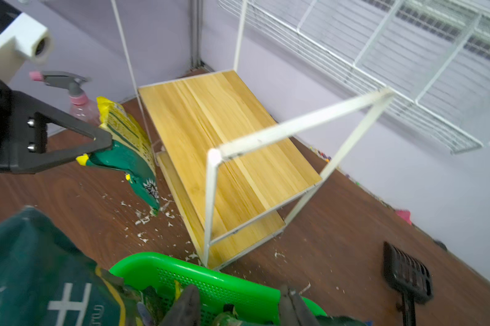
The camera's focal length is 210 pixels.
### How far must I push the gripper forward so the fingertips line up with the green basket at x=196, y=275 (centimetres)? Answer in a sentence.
Along the tool axis, the green basket at x=196, y=275 sits beyond the tool tip by 17.0 centimetres.

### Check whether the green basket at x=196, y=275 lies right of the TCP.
no

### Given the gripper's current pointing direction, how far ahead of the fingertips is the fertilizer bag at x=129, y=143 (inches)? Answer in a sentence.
Along the tool axis, the fertilizer bag at x=129, y=143 sits beyond the tool tip by 7.4 inches.

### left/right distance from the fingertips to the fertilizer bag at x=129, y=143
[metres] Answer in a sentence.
I need to move sideways to line up with the fertilizer bag at x=129, y=143, and the move is 0.138 metres left.

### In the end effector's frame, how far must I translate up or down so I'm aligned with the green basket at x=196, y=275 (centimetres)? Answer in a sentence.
The TCP, moving up or down in the gripper's own frame to center on the green basket at x=196, y=275, needs to go 18.8 centimetres down.

